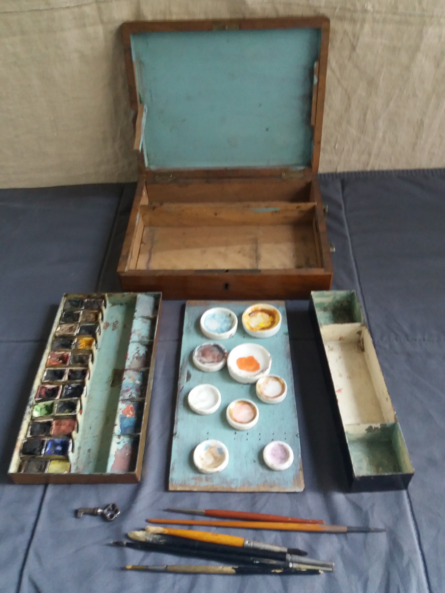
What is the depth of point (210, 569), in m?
0.370
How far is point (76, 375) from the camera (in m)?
0.486
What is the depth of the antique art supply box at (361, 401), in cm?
47.6
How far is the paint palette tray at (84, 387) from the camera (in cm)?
49.6
